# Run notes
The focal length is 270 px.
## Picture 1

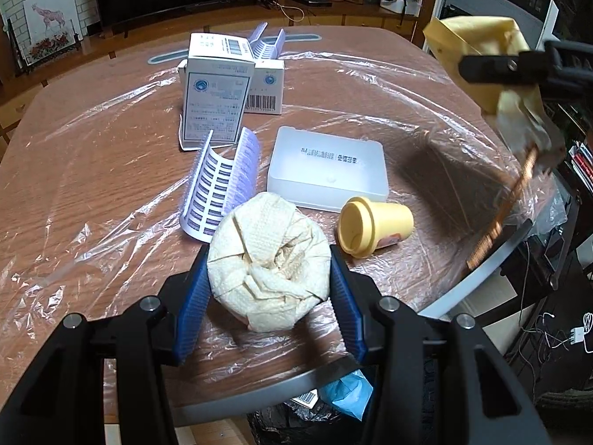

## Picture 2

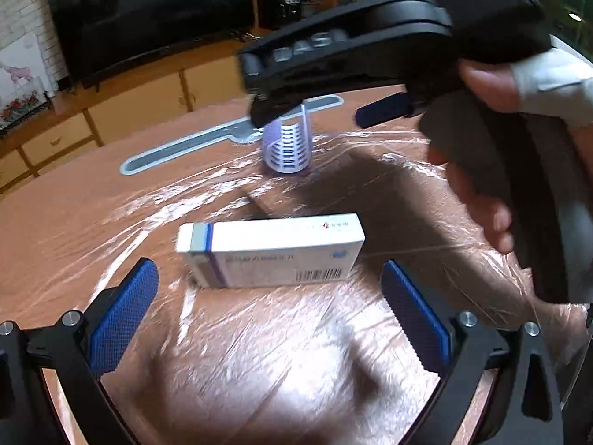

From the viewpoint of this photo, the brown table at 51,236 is 18.3 cm away.
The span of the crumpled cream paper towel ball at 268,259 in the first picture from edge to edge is 5.0 cm.
